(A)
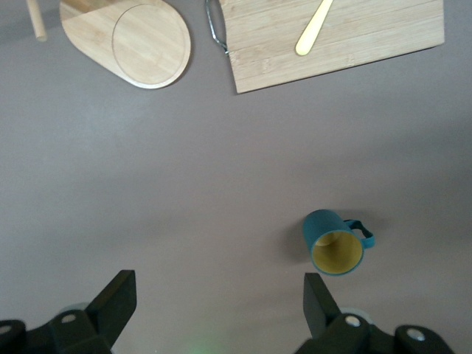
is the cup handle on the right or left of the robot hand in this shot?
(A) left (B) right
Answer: (B)
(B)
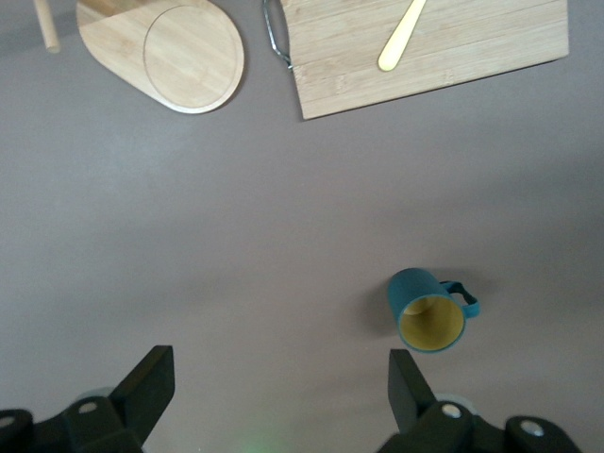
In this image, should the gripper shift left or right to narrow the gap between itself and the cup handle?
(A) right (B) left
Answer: (A)
